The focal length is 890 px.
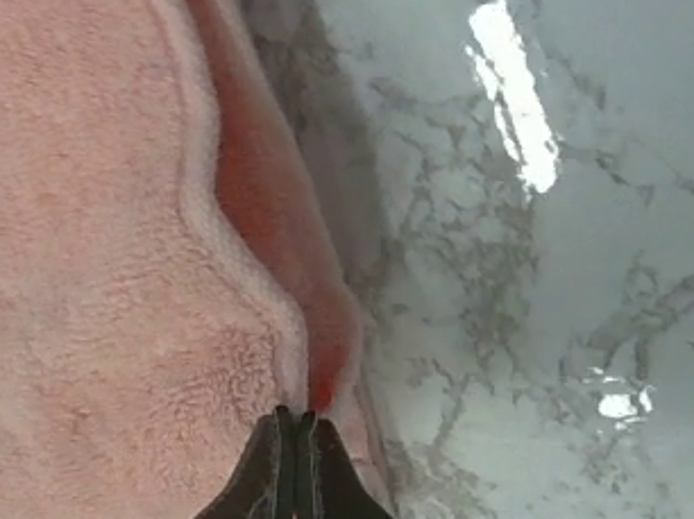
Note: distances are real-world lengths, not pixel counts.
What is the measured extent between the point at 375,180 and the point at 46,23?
6.4 cm

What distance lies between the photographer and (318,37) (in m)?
0.15

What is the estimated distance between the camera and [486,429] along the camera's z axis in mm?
165

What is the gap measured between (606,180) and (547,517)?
67 millimetres

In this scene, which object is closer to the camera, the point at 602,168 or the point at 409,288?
the point at 602,168

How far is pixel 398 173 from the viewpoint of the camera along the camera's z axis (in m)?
0.15

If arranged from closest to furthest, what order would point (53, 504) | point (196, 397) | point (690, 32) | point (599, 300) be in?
point (690, 32) → point (599, 300) → point (196, 397) → point (53, 504)

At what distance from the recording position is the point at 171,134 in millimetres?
151

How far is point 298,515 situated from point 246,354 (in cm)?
5.9

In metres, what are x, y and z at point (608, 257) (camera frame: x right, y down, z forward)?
(0.041, 0.000, 0.141)

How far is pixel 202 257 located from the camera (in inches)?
6.02

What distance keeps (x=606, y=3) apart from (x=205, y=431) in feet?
0.34

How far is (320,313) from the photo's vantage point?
157mm

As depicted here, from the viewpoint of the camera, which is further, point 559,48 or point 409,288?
point 409,288

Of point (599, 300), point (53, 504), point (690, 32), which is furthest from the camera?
point (53, 504)

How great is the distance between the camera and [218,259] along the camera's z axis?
0.15 meters

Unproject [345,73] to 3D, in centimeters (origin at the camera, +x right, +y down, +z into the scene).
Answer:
(0.0, -3.1, 15.2)

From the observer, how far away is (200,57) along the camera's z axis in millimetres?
145

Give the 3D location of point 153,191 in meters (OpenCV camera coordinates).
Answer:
(-0.034, -0.012, 0.157)

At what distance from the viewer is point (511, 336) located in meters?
0.15

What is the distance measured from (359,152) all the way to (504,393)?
0.05 meters

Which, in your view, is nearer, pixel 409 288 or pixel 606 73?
pixel 606 73
